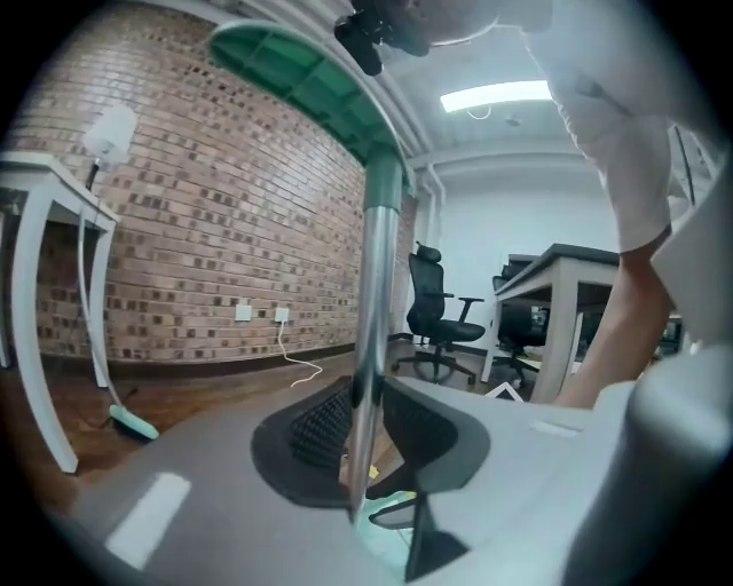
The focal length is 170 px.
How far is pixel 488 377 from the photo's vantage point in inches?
51.12

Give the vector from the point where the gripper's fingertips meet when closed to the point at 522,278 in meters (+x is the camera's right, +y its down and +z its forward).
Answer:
(0.664, -0.112, 0.477)

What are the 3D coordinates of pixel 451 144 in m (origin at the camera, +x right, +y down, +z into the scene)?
(1.191, -2.044, 1.805)

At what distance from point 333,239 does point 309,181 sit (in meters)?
0.501

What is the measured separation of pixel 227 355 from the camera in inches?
32.25

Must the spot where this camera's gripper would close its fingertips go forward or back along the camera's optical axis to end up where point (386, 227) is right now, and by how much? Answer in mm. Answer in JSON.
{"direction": "back", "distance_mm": 19}

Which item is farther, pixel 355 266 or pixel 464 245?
pixel 464 245

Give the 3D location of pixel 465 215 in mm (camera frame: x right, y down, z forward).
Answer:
(1484, -1140, 2233)

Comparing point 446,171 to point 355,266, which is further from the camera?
point 446,171

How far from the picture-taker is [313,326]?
132.3 cm

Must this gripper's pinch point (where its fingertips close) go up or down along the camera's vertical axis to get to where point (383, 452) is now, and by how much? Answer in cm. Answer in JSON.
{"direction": "down", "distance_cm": 57.0}

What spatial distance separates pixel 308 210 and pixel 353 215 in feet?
1.647

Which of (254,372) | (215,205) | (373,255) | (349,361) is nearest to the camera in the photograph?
(373,255)

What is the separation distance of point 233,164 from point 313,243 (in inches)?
29.48

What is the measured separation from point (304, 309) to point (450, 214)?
247.4 centimetres

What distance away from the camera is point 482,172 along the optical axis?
2017mm

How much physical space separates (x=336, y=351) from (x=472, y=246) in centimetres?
222.6

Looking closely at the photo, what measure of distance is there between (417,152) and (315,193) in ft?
5.620

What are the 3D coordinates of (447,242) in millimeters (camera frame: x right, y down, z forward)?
(1211, -748, 2369)

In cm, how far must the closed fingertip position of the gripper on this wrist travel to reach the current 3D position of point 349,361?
144.6

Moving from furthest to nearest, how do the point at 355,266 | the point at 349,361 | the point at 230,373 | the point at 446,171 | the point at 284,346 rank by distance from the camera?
the point at 446,171 → the point at 355,266 → the point at 349,361 → the point at 284,346 → the point at 230,373

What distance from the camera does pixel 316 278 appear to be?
131.4cm

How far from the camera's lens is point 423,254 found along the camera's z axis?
159.4 cm

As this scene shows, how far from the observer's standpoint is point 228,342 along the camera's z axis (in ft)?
2.712

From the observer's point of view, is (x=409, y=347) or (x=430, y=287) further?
(x=409, y=347)

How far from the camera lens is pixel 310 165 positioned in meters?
1.122

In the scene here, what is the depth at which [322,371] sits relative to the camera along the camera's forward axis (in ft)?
3.810
